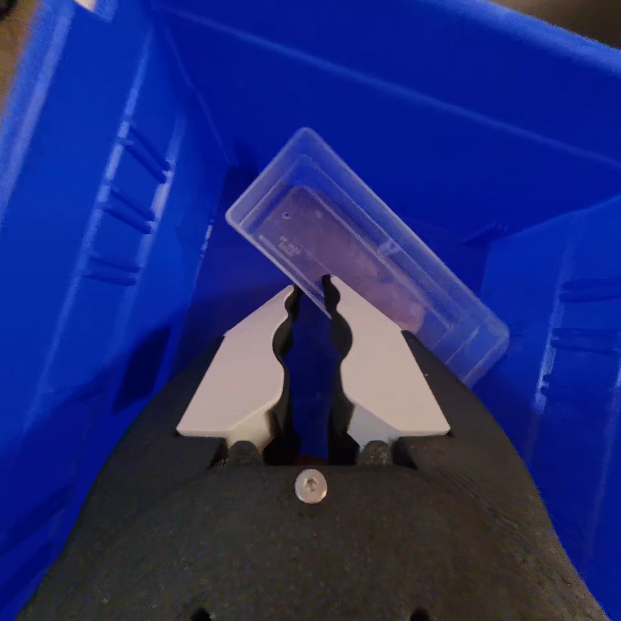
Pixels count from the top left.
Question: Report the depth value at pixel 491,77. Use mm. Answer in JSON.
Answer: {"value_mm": 85}

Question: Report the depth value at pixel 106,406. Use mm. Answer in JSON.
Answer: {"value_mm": 113}

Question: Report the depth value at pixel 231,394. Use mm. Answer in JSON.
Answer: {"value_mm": 73}

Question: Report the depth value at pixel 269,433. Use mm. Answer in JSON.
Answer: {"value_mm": 72}

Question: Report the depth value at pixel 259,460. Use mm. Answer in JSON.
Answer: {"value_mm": 57}

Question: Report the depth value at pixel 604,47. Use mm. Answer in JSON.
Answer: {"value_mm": 74}

